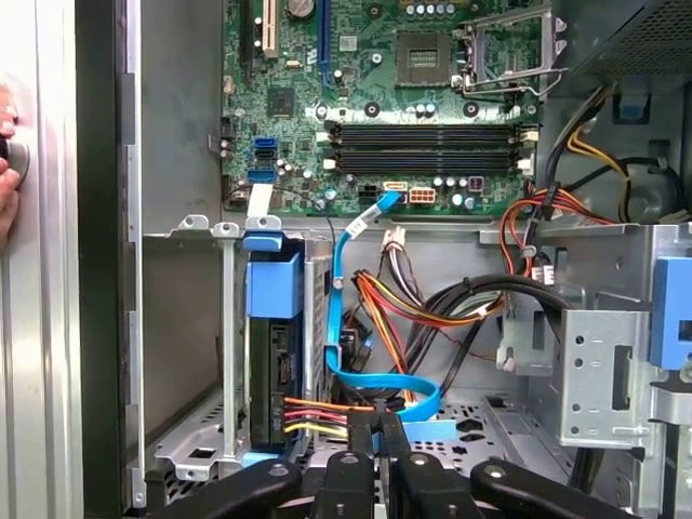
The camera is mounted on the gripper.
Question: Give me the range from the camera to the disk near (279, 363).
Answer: About 8.2 inches

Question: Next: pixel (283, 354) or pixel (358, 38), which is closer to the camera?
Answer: Pixel (283, 354)

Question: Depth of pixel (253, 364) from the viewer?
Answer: About 8.2 inches

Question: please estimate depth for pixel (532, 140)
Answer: About 11.9 inches

